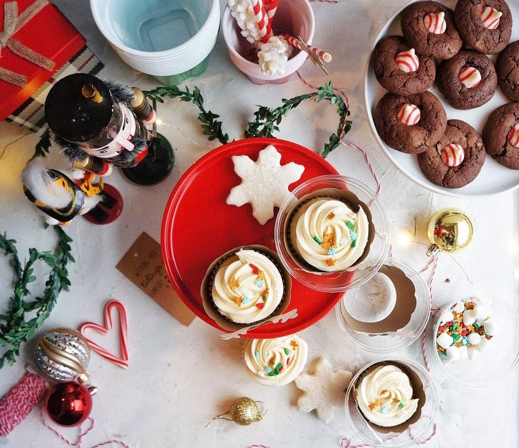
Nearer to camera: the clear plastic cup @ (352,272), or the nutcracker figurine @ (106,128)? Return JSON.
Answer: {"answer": "nutcracker figurine"}
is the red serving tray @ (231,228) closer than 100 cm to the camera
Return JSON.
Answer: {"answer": true}
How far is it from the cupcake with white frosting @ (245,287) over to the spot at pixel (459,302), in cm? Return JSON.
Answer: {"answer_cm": 24.0}
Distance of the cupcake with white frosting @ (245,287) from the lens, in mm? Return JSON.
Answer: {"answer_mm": 592}
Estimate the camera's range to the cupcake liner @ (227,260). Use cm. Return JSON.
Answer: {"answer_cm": 61.7}
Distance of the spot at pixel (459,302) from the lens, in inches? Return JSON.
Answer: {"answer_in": 27.4}
